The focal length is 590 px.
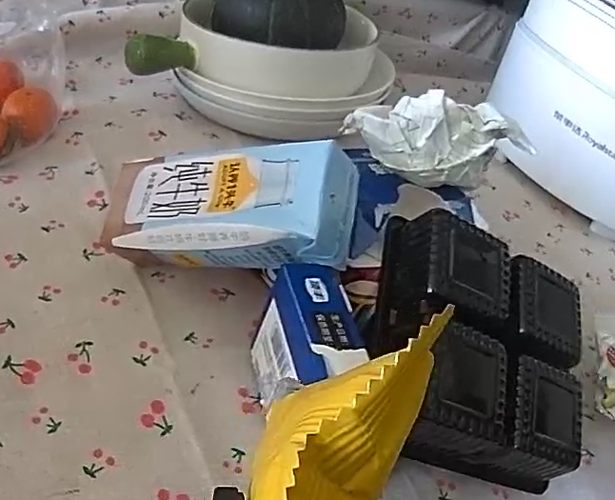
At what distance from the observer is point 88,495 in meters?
0.205

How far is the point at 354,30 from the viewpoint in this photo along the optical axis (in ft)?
1.505

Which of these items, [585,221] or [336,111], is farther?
[585,221]

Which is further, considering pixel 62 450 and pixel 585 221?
pixel 585 221

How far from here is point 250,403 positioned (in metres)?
0.259

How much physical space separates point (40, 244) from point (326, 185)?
0.547 feet

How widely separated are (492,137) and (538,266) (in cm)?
7.1

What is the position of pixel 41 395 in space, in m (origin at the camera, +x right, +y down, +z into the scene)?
(-0.117, 0.061, 0.233)

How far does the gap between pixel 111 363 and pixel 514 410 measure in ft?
0.599

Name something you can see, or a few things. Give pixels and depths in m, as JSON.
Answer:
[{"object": "yellow wrapper", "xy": [338, 476], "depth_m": 0.080}]

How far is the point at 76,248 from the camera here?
305 millimetres

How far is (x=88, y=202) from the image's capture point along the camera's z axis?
0.335 meters

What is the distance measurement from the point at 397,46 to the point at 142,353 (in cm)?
46.2

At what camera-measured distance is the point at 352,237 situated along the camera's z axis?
26.5 centimetres

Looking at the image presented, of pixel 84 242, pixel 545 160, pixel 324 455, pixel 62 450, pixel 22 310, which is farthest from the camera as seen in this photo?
pixel 545 160

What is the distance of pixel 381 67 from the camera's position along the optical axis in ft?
1.506

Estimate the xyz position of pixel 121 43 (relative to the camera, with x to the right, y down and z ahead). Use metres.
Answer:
(-0.156, -0.185, 0.470)

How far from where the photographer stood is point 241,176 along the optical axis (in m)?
0.258
